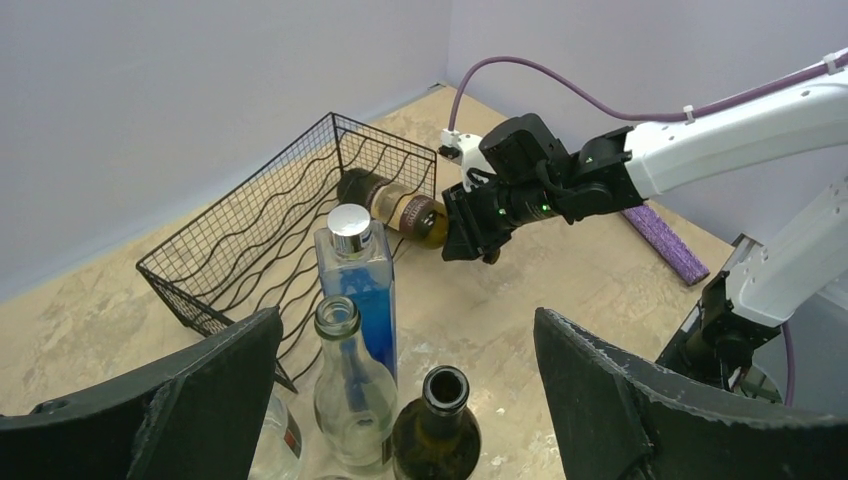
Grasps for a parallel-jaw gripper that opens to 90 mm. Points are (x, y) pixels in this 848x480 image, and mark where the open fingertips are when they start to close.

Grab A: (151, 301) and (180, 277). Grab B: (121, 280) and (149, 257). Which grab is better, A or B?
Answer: A

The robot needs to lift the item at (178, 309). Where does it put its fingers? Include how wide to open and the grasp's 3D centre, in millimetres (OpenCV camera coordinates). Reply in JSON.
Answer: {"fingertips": [[153, 311], [192, 281]], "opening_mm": 53, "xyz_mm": [-305, 62, 507]}

